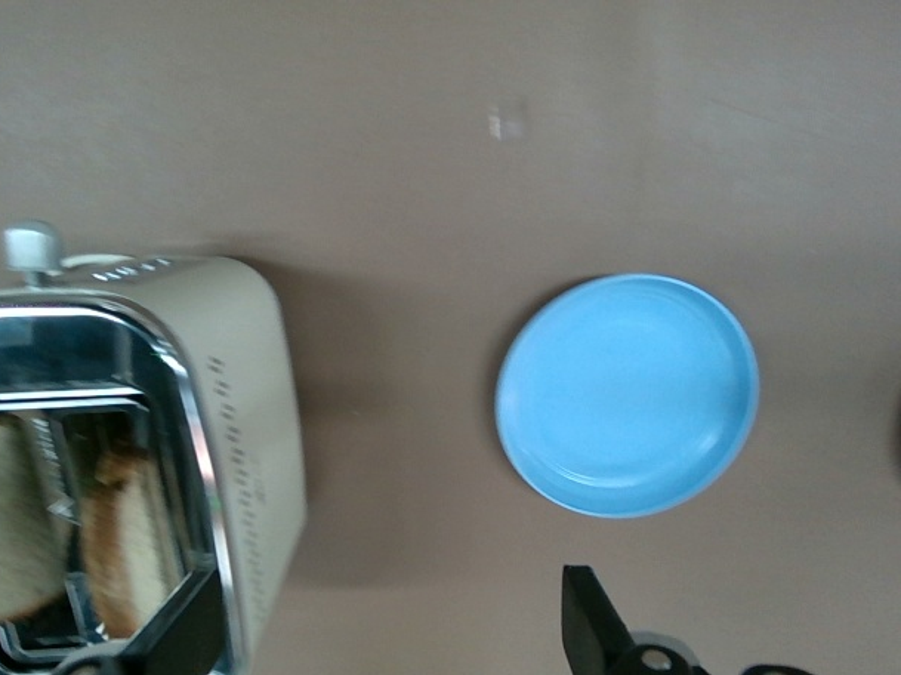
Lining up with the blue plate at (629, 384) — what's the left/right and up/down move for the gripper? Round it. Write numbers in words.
right: seven inches, then up: one inch
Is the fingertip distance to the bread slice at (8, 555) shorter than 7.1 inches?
no
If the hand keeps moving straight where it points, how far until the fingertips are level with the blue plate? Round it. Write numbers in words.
eleven inches
